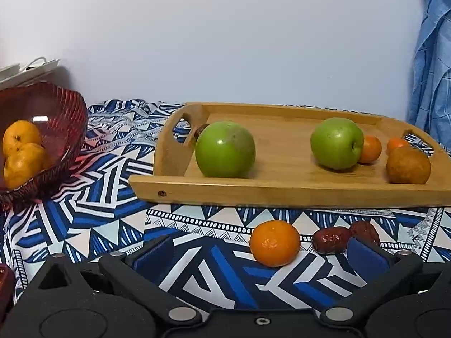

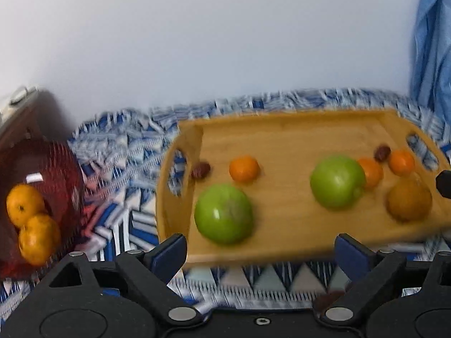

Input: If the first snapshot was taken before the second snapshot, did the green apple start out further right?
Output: yes
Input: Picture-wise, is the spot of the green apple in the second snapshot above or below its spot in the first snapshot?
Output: below
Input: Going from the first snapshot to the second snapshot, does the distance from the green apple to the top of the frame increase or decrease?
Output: increase
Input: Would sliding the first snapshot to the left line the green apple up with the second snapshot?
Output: yes
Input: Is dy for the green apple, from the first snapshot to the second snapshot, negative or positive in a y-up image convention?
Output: negative
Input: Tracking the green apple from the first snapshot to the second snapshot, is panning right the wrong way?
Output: yes
